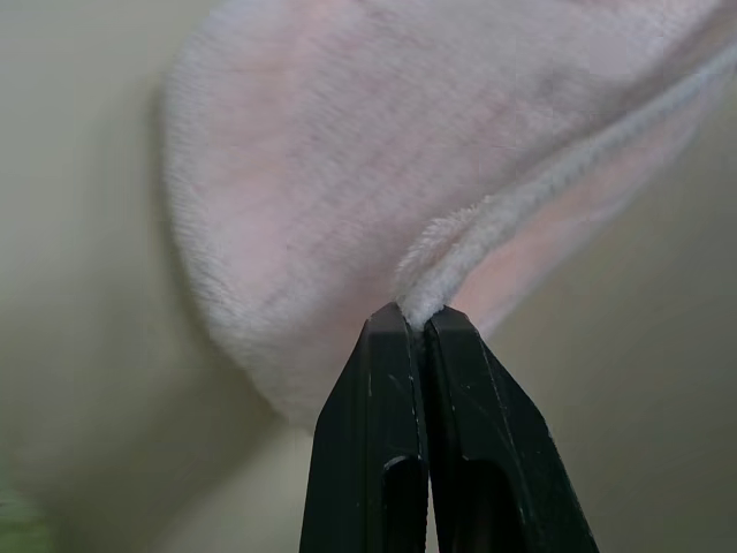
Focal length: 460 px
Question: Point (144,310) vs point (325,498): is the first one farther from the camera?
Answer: yep

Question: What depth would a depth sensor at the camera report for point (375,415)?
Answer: 6.3 cm

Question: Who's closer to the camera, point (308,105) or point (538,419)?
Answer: point (538,419)

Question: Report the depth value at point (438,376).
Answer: 6.9 cm

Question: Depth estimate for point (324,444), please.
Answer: 6.1 cm

